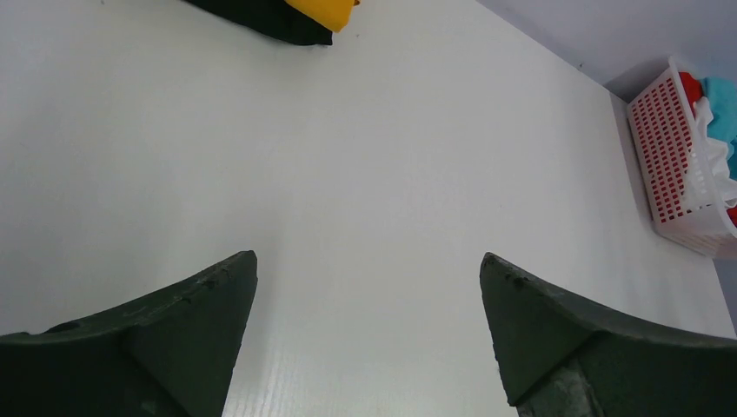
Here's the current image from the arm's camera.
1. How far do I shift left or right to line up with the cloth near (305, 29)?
Left 0.061 meters.
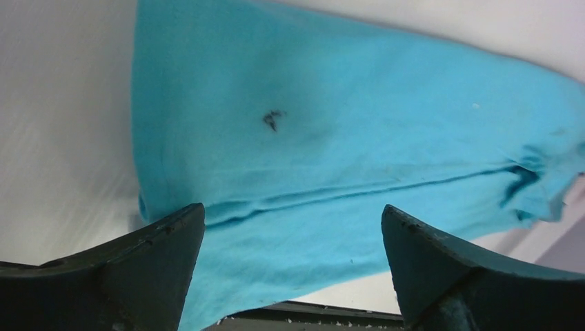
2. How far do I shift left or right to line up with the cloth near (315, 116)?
Right 0.014 meters.
